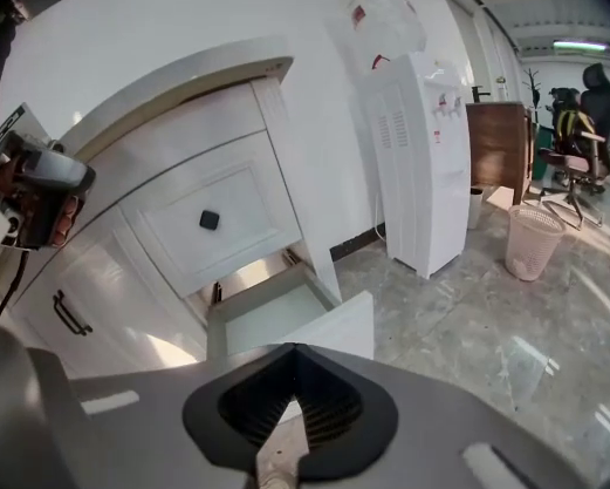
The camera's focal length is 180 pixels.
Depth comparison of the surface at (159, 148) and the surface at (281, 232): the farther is the surface at (281, 232).
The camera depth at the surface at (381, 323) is 621 millimetres.
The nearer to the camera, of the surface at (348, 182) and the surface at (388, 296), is the surface at (388, 296).
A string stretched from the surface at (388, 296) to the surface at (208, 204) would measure 751 millimetres.
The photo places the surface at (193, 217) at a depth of 293 millimetres.
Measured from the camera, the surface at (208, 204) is 298 millimetres away.
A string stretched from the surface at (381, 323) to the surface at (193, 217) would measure 695 millimetres.
